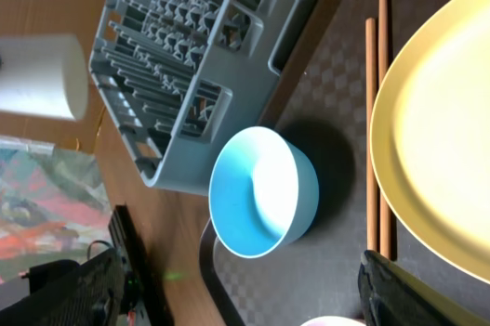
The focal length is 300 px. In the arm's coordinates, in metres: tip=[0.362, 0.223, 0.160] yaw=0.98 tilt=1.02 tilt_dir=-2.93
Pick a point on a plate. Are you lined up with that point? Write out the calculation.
Plate: pixel (454, 128)
Spot straight below the gripper: (428, 252)
Error right in the picture ~ 0.025 m
Error up in the picture ~ 0.081 m
Picture right, in the arm's axes = (cos(yaw), sin(yaw)) = (cos(0.98), sin(0.98)) = (0.557, 0.830)
Picture up, in the arm's axes = (-sin(yaw), cos(yaw)) = (-0.830, 0.557)
Move = error right * picture right + error up * picture up = 0.025 * (0.557, 0.830) + 0.081 * (-0.830, 0.557) = (-0.053, 0.066) m
New position = tip + move = (0.362, 0.223) + (-0.053, 0.066) = (0.309, 0.289) m
Length of the move = sqrt((-0.053)**2 + 0.066**2) = 0.085 m
Lined up (within 0.02 m)? 0.085 >= 0.02, so no
